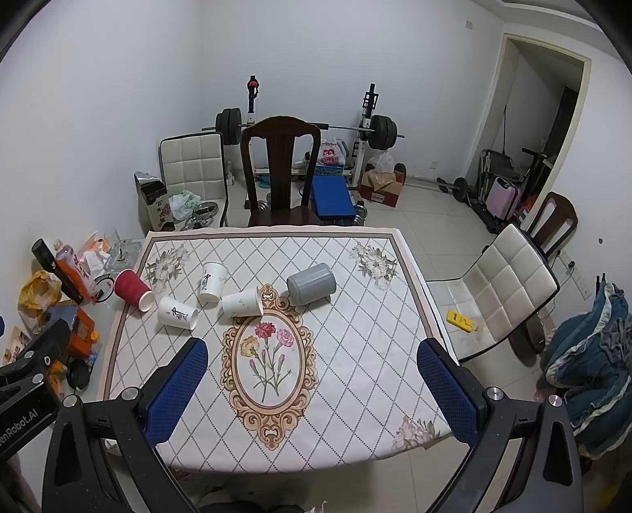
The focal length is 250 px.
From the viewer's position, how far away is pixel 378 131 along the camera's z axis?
1.902 m

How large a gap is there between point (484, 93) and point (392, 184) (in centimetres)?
180.8

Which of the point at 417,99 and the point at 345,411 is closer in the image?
the point at 345,411

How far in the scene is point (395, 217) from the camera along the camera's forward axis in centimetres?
223.5

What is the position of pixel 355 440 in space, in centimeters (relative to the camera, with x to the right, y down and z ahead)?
(8.4, 37.6, 40.5)

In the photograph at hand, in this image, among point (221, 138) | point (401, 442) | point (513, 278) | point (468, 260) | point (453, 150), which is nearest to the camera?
point (401, 442)

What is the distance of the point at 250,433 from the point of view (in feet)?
1.306

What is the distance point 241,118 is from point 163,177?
38.76 inches

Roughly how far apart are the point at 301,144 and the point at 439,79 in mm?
1676

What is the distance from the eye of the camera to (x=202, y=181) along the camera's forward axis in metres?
1.376

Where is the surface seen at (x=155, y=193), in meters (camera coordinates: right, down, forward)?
(-0.790, -0.320, 1.024)

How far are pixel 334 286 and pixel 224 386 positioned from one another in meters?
0.354

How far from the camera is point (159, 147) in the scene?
47.42 inches

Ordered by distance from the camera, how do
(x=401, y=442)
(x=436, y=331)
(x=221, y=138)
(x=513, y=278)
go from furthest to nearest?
(x=221, y=138) > (x=513, y=278) > (x=436, y=331) > (x=401, y=442)

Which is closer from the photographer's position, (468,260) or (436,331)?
(436,331)

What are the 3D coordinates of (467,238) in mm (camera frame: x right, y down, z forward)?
(1529, -201, 2187)

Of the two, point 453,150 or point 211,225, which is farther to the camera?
point 453,150

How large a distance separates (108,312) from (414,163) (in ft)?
9.974

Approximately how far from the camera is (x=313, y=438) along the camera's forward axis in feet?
1.330

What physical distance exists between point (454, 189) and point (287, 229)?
2.773 meters

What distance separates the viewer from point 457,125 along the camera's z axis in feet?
7.521

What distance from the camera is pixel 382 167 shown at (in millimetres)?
2157

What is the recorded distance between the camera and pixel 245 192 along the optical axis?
2.265 meters
